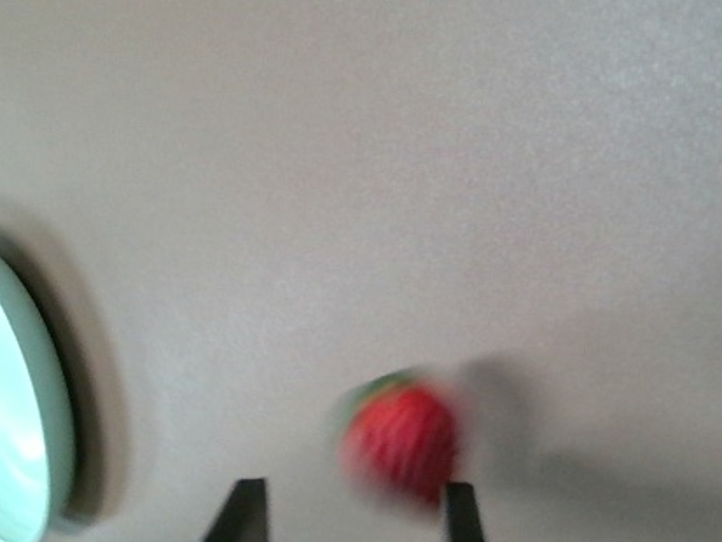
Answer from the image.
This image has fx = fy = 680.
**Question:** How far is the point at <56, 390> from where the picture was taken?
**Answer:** 38.1 centimeters

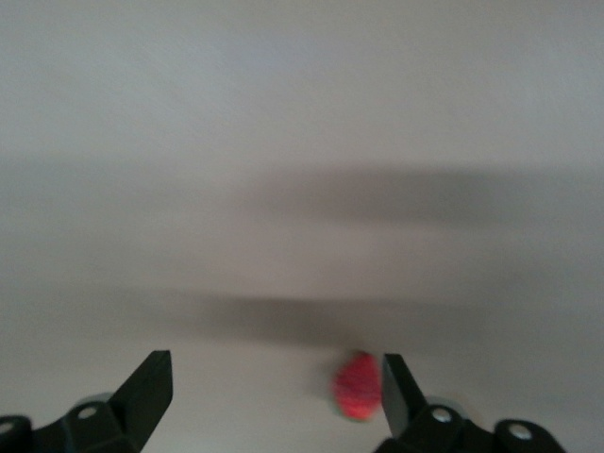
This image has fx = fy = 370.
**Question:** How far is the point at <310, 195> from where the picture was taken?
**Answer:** 21.3 centimeters

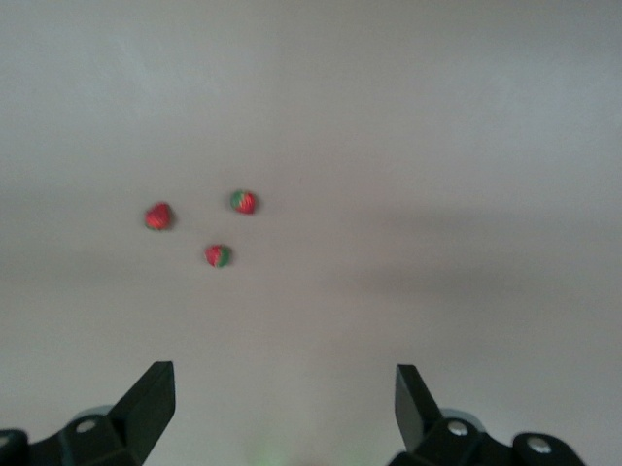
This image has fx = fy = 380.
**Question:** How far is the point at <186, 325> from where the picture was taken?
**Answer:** 57.5 centimeters

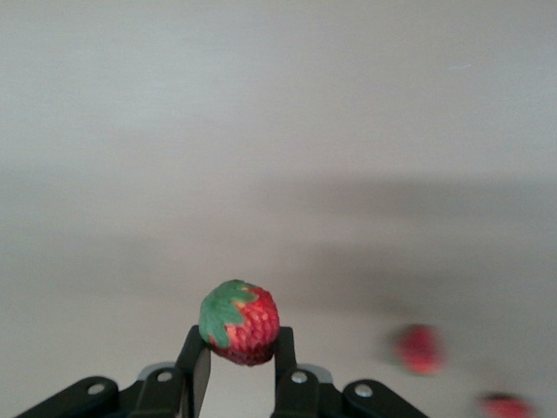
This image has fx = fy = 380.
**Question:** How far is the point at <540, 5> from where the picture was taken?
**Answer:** 26.0 centimeters

